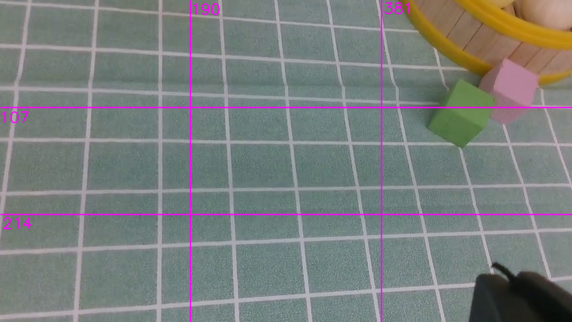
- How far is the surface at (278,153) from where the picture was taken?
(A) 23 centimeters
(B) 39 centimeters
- B
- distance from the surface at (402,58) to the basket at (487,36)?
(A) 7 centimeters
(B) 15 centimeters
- A
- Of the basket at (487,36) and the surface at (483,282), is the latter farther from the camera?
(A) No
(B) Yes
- A
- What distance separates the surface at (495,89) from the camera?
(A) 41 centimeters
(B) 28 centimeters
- A
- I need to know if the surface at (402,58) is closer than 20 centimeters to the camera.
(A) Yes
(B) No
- B
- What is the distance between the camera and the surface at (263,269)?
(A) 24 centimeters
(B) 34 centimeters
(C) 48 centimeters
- B
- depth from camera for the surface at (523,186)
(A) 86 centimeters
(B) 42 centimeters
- B
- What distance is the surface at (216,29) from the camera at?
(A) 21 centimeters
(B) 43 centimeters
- B
